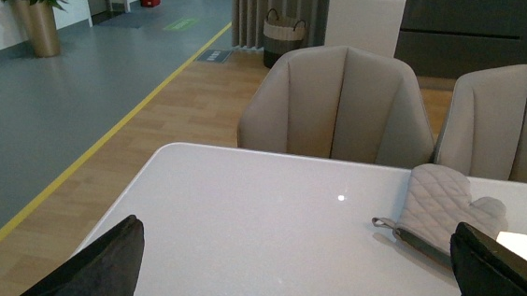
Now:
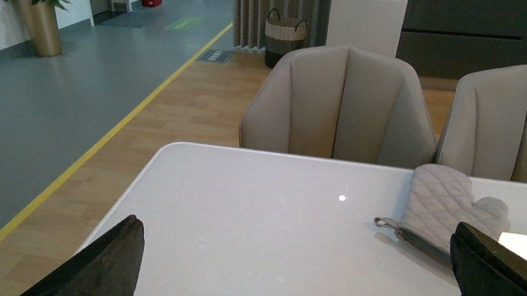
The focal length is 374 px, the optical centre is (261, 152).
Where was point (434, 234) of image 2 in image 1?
[432, 234]
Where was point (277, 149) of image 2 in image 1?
[275, 150]
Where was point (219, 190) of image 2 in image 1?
[217, 191]
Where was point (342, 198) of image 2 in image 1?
[341, 198]
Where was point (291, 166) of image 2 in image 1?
[289, 166]
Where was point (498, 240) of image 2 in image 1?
[497, 240]
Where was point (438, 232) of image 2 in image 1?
[436, 232]
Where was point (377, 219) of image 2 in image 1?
[374, 220]
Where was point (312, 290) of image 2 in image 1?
[310, 291]
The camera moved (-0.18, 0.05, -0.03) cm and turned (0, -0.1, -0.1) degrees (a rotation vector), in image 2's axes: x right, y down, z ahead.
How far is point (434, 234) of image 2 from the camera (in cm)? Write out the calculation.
In image 1: (432, 234)
Lens distortion: small
Without the rotation = (432, 234) rotated by (0, 0.1, 0.1) degrees = (433, 234)
Parallax in x = 433 − 434 = -1 px, too small to triangulate
Estimated depth ≈ 55.9 cm
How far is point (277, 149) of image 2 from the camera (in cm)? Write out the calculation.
In image 1: (275, 150)
Lens distortion: small
Without the rotation = (275, 150) rotated by (0, 0.1, 0.1) degrees = (276, 150)
Parallax in x = 276 − 277 = -1 px, too small to triangulate
Estimated depth ≈ 88.5 cm
